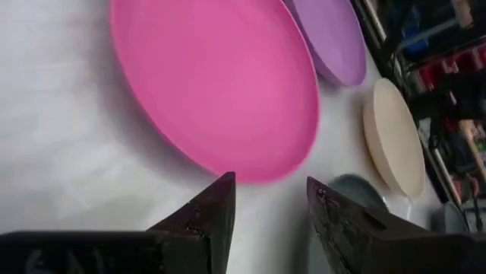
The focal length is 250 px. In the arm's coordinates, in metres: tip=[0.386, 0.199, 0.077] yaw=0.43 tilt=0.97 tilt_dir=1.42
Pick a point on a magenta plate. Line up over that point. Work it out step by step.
Magenta plate: at (220, 84)
Going straight down, the gripper lands at: (182, 202)
Offset right in the picture: about 0.023 m
Offset up in the picture: about 0.105 m
Picture right, in the arm's axes = (cos(yaw), sin(yaw)) = (cos(0.43), sin(0.43)) = (0.909, 0.417)
Picture up, in the arm's axes = (-sin(yaw), cos(yaw)) = (-0.417, 0.909)
Move = offset right * picture right + offset up * picture up = 0.023 * (0.909, 0.417) + 0.105 * (-0.417, 0.909) = (-0.023, 0.105) m
Goal = tip + move = (0.386, 0.199) + (-0.023, 0.105) = (0.363, 0.304) m
Distance to move = sqrt((-0.023)^2 + 0.105^2) = 0.107 m
Already lined up (within 0.02 m)? 0.107 >= 0.02, so no
